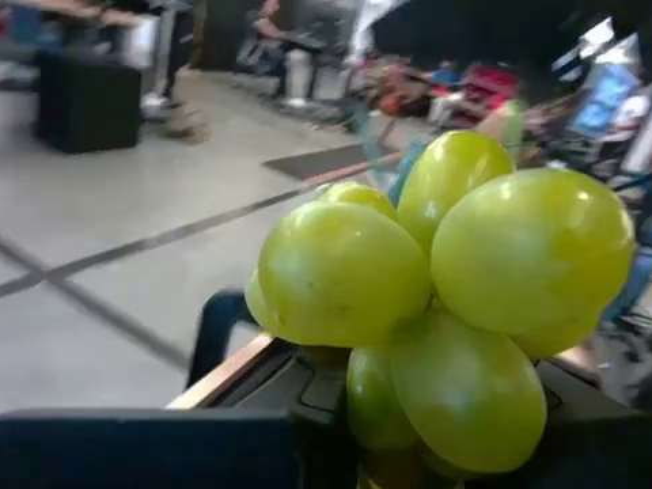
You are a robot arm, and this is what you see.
[request] So how far away from us is the surface at [56, 178] in this picture in m?
[reply] around 2.46 m
[request] So how far away from us is the surface at [317, 173] in this picture in m?
[reply] around 3.77 m
[request] So how far away from us is the surface at [512, 322] in this picture in m?
[reply] around 0.06 m
[request] So how far away from us is the surface at [328, 67] in this picture in m?
[reply] around 5.27 m
[request] So how far away from us is the surface at [281, 84] in this picture in m?
[reply] around 5.46 m
[request] So how far away from us is the surface at [319, 166] in this picture in m?
[reply] around 3.96 m
[request] How much distance separates the camera from the surface at [6, 147] in m?
[reply] around 2.63 m
[request] Please compute the straight-line distance between the surface at [512, 322] and the surface at [56, 178]. (in m)
[reply] around 2.82 m
